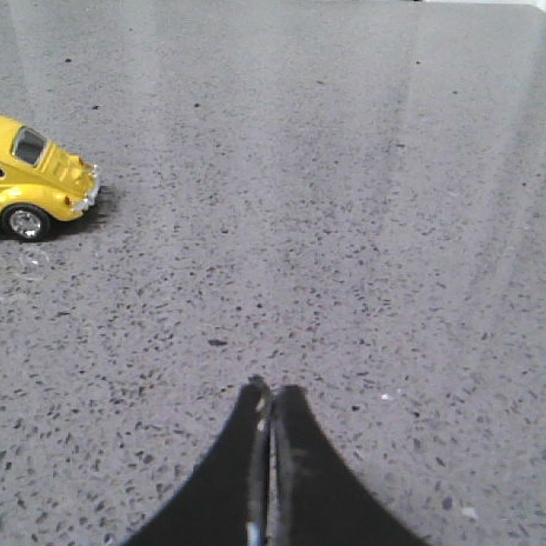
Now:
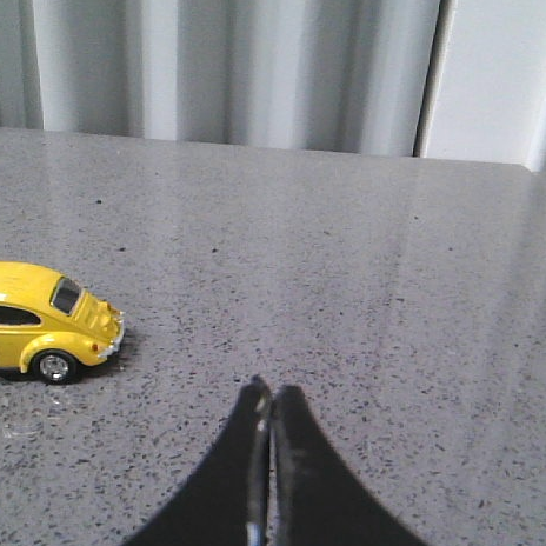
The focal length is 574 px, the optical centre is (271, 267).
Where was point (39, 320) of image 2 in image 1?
[2, 172]
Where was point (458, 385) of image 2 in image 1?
[461, 225]
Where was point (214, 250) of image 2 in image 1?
[197, 104]
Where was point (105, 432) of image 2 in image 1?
[85, 285]
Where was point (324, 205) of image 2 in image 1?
[316, 54]
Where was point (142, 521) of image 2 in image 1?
[129, 369]
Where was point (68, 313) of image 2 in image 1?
[34, 164]
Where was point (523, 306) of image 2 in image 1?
[532, 146]
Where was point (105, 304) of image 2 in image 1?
[76, 157]
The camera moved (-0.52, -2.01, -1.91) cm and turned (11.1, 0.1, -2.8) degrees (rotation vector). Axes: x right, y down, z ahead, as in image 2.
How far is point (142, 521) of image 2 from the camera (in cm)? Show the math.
Match in image 1: (129, 369)
Lens distortion: small
Without the rotation = (129, 369) rotated by (-11.1, -0.1, 2.8) degrees = (112, 482)
Shift in y = 482 - 521 = -39 px
Pixels from centre = 482 - 267 = 215 px
Depth = (focal length * move down - pixels from centre * move ahead) / shift = (574 * (-2.01) - 215 * (-1.91)) / (-39) = (-1153.74 - (-410.65)) / (-39) = -743.09 / (-39) = 19.1 cm
